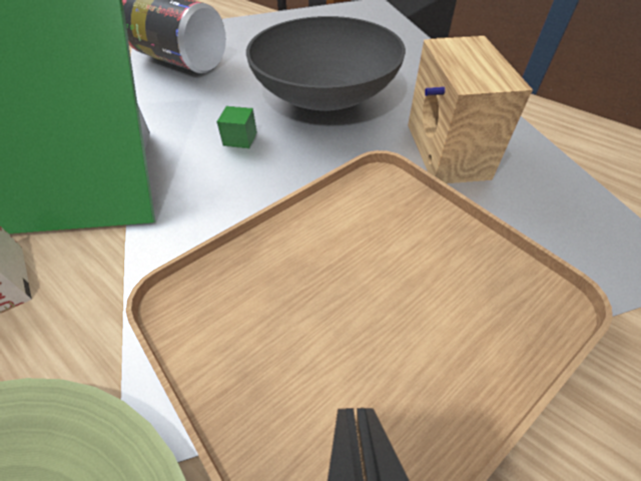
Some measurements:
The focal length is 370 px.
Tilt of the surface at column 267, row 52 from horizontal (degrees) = 57°
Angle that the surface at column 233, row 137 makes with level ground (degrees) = 90°
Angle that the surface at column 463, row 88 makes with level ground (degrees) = 1°
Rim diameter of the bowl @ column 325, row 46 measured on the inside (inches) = 6 in
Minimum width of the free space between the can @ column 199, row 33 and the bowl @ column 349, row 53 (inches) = 3 in
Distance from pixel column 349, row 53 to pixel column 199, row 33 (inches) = 7 in
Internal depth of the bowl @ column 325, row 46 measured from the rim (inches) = 2 in
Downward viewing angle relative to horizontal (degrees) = 51°
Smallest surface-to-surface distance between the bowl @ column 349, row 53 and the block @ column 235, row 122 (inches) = 1 in
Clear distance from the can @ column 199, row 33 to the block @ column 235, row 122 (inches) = 4 in
